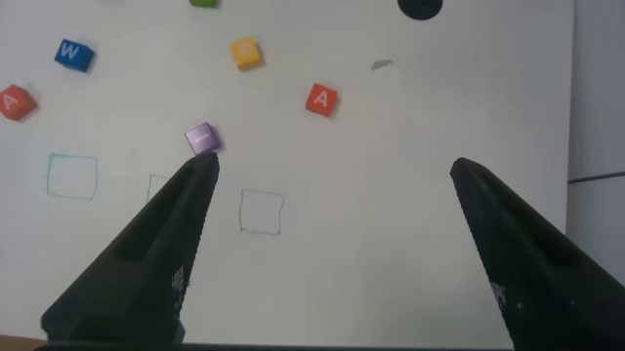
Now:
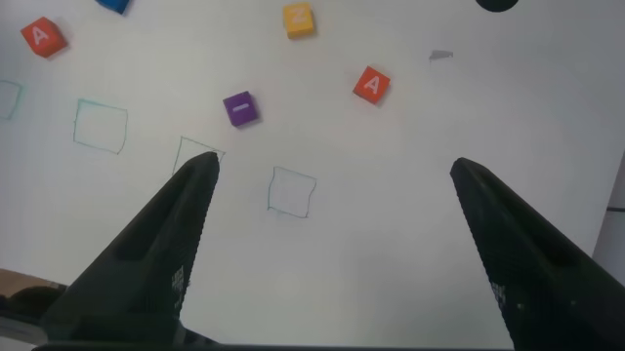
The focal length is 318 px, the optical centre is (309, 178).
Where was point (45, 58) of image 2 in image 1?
[16, 120]
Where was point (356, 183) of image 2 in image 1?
[322, 193]
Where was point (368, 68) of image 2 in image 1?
[315, 85]
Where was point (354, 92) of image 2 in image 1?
[306, 108]
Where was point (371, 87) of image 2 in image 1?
[321, 101]
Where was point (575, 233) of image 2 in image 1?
[544, 209]
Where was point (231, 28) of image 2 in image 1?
[186, 70]
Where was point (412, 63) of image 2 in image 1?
[356, 75]
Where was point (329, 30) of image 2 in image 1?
[275, 58]
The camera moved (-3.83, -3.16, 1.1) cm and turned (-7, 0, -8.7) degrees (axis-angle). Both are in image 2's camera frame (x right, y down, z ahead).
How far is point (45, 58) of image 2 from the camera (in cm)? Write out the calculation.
Same point in image 1: (16, 120)
Lens distortion: small
Corrected for the turn = (16, 120) rotated by (7, 0, 8.7) degrees = (20, 33)
Parallax in x = 20 − 45 = -25 px
Pixels from centre = 20 − 309 = -289 px
Depth = (focal length × move right − pixels from centre × move ahead) / parallax = (318 × (-3.83) − (-289) × 1.1) / (-25) = (-1217.94 − (-317.9)) / (-25) = -900.04 / (-25) = 36.0 cm
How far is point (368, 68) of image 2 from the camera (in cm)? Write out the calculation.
Same point in image 1: (315, 85)
Lens distortion: small
Corrected for the turn = (315, 85) rotated by (7, 0, 8.7) degrees = (333, 43)
Parallax in x = 333 − 368 = -35 px
Pixels from centre = 333 − 309 = 24 px
Depth = (focal length × move right − pixels from centre × move ahead) / parallax = (318 × (-3.83) − 24 × 1.1) / (-35) = (-1217.94 − 26.4) / (-35) = -1244.34 / (-35) = 35.6 cm
